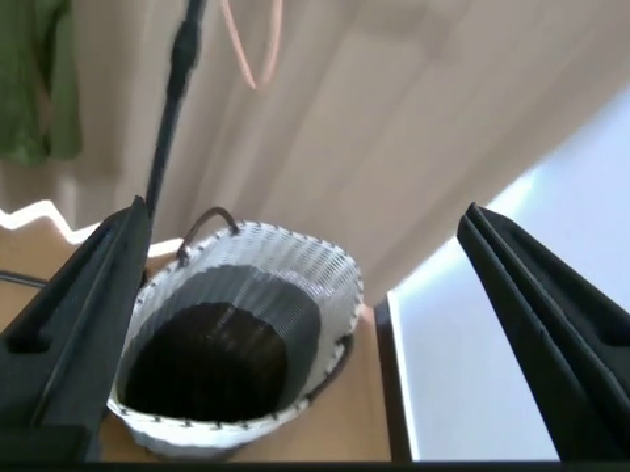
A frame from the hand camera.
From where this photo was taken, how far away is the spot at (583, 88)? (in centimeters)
It's 82.2 centimeters away.
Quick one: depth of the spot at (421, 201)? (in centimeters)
That's 112.9 centimeters.
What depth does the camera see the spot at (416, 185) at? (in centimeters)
Roughly 109.3 centimeters.
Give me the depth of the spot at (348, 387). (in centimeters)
It's roughly 124.5 centimeters from the lens.
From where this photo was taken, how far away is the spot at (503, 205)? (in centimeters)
Its depth is about 103.2 centimeters.
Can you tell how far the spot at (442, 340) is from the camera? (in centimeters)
113.1 centimeters.
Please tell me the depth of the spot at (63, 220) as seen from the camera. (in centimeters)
It's 108.1 centimeters away.
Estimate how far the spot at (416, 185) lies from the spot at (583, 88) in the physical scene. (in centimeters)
38.8 centimeters
